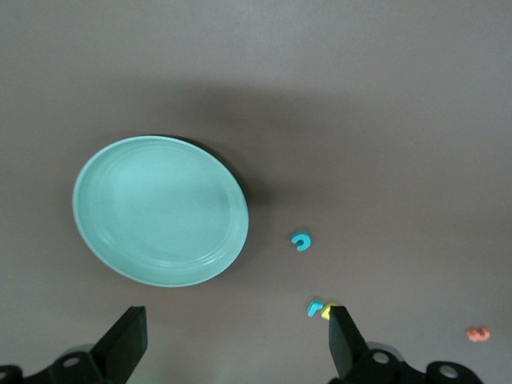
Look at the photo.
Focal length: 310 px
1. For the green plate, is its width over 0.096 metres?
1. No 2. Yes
2.
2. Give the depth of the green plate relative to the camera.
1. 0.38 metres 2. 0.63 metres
1.
